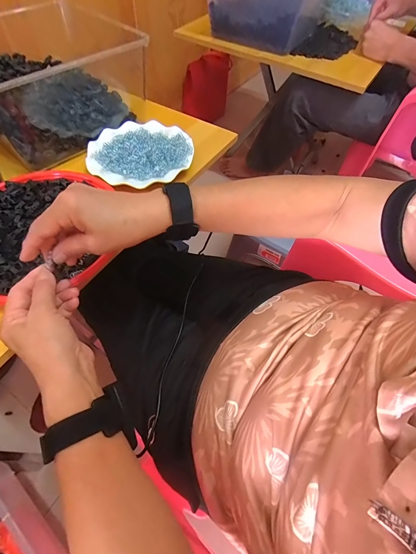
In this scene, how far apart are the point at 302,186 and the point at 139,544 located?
0.346 meters

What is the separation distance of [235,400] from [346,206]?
0.762ft

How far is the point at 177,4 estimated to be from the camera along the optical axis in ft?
3.488

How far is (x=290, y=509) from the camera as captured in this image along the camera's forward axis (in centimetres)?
20.4

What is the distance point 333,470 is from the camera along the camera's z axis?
0.638 feet

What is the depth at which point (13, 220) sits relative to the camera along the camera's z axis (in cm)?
40.5

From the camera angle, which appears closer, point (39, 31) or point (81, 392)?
point (81, 392)

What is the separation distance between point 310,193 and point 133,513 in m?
0.330

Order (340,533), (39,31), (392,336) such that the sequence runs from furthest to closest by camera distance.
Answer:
(39,31)
(392,336)
(340,533)

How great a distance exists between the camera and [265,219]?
324mm

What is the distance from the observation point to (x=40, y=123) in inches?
20.31

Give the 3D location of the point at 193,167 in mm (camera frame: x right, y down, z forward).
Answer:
(-26, -205, 541)

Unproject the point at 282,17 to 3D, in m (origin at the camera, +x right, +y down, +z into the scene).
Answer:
(0.186, -0.647, 0.723)

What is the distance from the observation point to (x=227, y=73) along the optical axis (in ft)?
4.592

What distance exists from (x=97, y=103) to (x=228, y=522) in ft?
2.272

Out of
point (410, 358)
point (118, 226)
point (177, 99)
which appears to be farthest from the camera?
point (177, 99)

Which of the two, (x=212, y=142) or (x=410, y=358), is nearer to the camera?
(x=410, y=358)

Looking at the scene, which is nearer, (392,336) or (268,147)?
(392,336)

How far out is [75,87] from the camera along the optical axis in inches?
22.91

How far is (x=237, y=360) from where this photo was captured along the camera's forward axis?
0.314m

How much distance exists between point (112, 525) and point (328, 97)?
1.000m

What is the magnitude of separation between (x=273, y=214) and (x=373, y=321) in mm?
147

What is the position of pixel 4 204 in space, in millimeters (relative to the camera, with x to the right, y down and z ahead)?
(-293, -104, 418)
